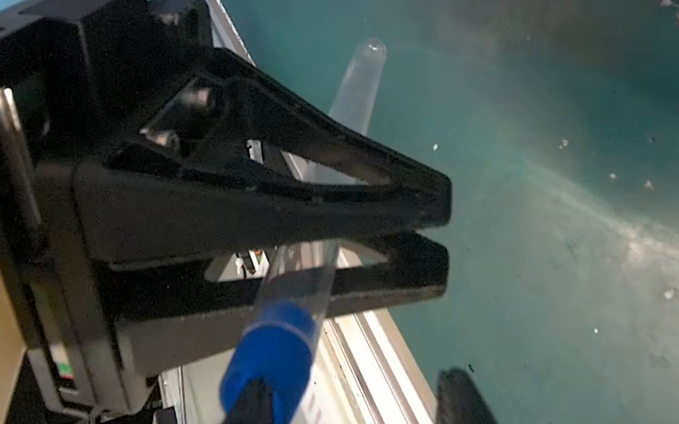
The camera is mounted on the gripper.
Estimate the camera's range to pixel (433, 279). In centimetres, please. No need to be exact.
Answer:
14 cm
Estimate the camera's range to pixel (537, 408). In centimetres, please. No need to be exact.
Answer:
22 cm
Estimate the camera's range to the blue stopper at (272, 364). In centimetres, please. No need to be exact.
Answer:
10 cm
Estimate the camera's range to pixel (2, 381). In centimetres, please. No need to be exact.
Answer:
12 cm
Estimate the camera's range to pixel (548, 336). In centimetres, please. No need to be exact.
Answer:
21 cm
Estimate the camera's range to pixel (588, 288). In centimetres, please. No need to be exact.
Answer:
20 cm
